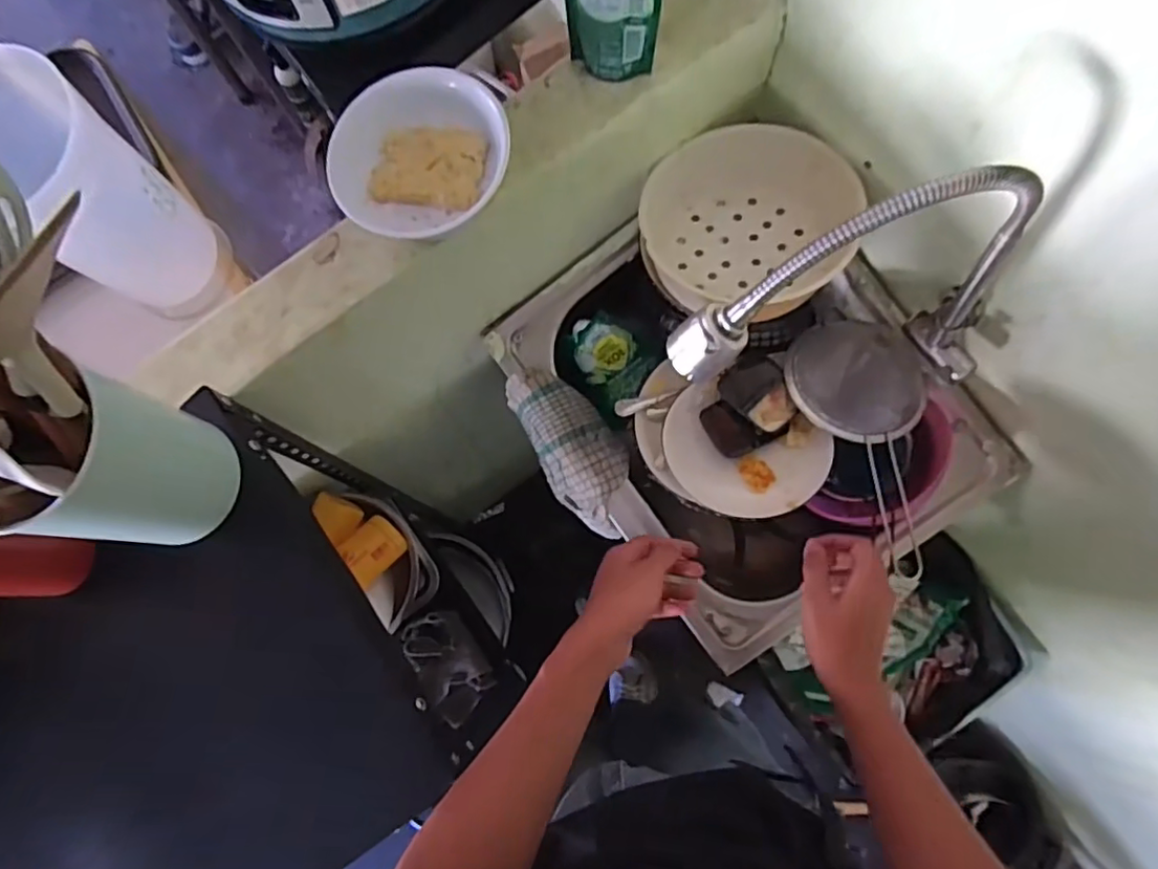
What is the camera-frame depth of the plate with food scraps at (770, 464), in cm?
68.9
